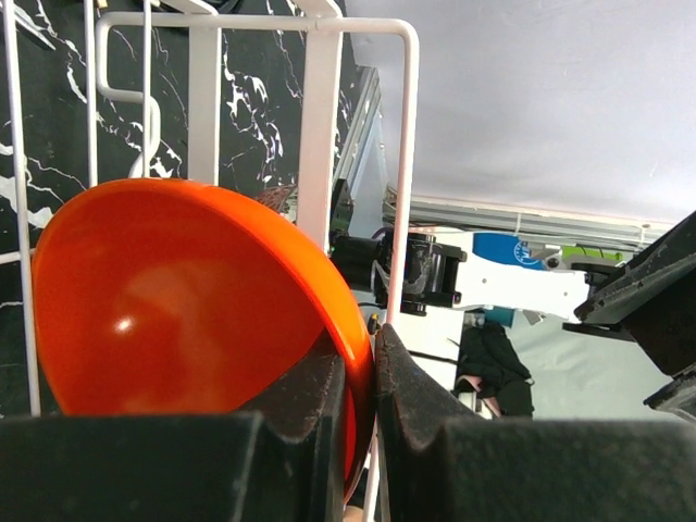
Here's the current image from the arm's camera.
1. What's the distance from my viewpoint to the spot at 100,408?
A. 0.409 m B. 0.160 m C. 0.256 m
B
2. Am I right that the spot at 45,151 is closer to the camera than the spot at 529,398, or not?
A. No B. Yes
B
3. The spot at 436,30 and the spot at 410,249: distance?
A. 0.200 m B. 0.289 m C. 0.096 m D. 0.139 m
B
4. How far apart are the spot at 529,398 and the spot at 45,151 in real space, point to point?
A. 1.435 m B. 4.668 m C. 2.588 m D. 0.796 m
C
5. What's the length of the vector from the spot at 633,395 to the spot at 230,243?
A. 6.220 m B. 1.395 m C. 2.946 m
C
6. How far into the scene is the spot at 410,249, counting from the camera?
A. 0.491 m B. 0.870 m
A
